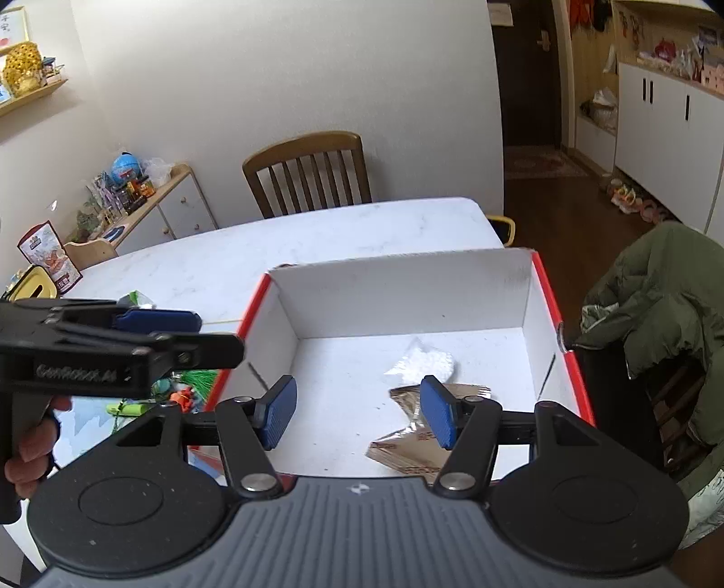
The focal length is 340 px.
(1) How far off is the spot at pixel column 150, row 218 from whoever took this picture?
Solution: 0.996 m
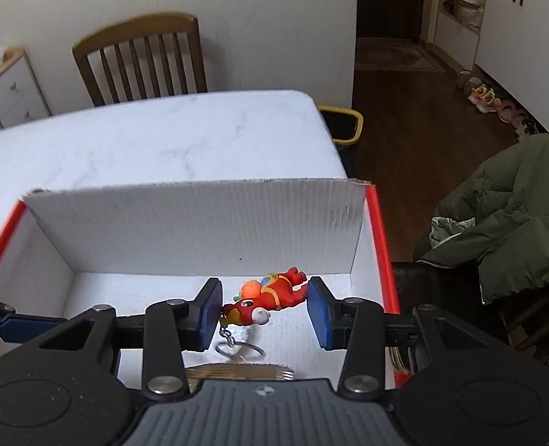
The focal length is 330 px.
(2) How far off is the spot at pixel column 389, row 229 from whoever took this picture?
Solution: 1.265 m
